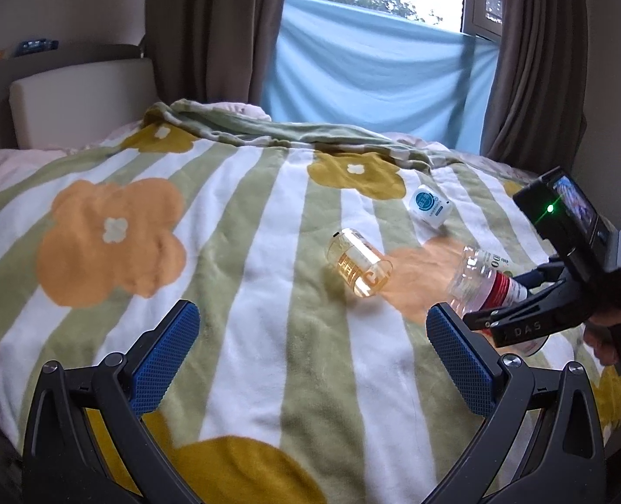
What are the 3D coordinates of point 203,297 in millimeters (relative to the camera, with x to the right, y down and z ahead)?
(-128, 57, 304)

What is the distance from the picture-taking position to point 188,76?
84.0 cm

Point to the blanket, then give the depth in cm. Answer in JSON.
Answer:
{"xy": [236, 265], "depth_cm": 36.1}

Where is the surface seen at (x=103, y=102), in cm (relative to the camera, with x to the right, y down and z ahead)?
(-67.0, -45.5, 56.8)

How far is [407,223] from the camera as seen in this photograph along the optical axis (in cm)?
49.2

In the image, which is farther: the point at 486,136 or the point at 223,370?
the point at 486,136

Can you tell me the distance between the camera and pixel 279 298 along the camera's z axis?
0.324 meters

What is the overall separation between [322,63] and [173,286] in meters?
1.088

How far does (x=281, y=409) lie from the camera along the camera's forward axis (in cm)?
21.4

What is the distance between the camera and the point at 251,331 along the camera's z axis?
0.281 m

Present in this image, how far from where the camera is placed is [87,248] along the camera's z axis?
292 millimetres

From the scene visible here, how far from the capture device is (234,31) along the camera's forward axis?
701 mm

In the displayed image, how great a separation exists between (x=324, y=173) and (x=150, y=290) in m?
0.452

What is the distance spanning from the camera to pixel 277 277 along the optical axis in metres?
0.353

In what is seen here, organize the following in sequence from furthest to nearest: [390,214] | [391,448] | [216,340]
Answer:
[390,214], [216,340], [391,448]

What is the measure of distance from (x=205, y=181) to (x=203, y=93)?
63.9 centimetres

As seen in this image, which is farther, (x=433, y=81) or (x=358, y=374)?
(x=433, y=81)

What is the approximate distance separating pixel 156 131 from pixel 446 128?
4.023 feet
